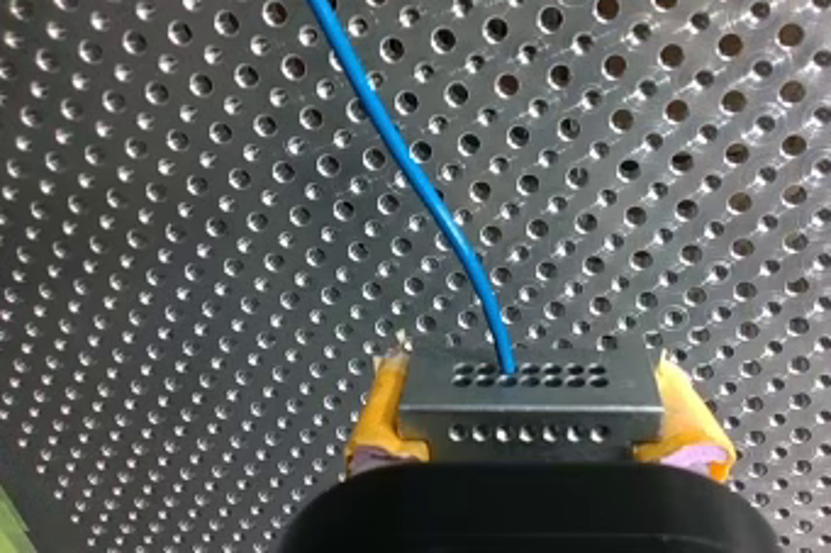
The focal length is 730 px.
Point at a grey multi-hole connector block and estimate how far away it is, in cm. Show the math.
Location: (564, 412)
Edge pixels: (400, 404), (661, 404)
Apparent size = 661 - 400 = 261 px
Physical size: about 4.1 cm
Distance = focal length * physical size / apparent size = 730 * 4.1 / 261 = 11.5 cm
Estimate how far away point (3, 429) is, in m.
0.41
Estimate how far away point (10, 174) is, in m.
0.32
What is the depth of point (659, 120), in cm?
27.4
